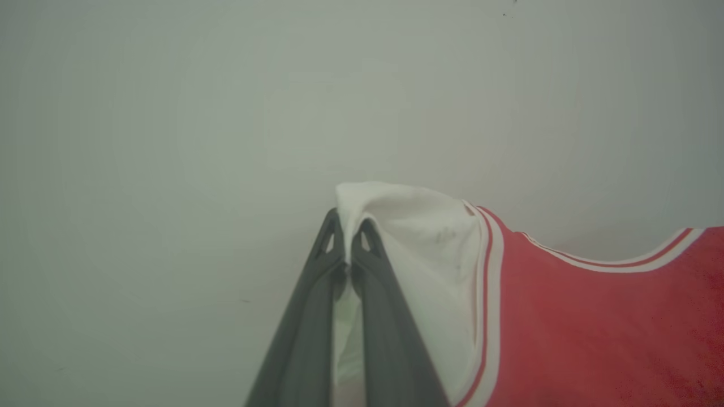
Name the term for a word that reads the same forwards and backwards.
A palindrome.
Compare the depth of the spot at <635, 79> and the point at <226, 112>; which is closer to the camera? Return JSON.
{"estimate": "point at <226, 112>"}
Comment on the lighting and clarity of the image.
Dim and hazy, with a blurred foreground.
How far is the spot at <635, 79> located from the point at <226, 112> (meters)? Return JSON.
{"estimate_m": 0.492}
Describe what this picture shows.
A dark gripper holds part of a red and white garment with striped trim against a plain pale surface.
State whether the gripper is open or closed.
The gripper is closed, pinching white fabric.
